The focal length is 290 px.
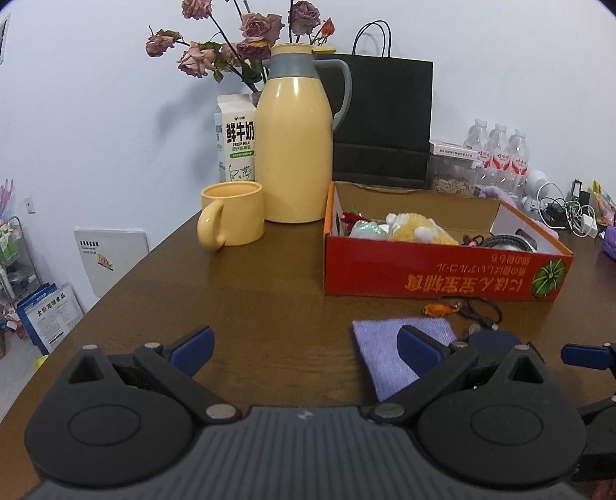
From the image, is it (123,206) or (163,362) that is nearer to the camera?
(163,362)

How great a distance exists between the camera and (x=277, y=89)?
0.399 meters

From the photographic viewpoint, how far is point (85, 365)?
0.070 m

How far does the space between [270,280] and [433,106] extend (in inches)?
22.84

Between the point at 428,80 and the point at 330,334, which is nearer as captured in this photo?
the point at 330,334

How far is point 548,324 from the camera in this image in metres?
0.241

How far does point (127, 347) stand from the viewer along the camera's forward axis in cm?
22.3

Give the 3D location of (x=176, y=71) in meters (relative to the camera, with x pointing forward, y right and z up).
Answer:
(0.605, -0.352, 0.506)

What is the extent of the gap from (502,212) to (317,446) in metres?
0.535

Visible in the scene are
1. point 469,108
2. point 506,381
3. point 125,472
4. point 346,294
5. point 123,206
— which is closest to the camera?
point 125,472

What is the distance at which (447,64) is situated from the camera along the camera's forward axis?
1.701 ft

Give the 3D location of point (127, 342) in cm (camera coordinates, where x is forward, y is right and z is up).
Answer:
(23.1, -17.3, -8.3)

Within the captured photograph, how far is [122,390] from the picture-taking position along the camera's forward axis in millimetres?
57

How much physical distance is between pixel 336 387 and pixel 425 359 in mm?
112

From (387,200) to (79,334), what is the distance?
485 mm

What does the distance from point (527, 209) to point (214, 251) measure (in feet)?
2.532

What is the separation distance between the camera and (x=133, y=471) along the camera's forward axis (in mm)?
35

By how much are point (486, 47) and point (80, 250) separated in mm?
1546

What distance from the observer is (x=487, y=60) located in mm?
487

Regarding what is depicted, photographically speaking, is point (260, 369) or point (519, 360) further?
point (260, 369)

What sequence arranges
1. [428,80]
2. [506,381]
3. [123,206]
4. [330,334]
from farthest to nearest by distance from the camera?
[123,206], [428,80], [330,334], [506,381]

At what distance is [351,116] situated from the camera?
535 millimetres

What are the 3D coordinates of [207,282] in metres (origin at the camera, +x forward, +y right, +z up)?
(0.326, -0.116, -0.031)
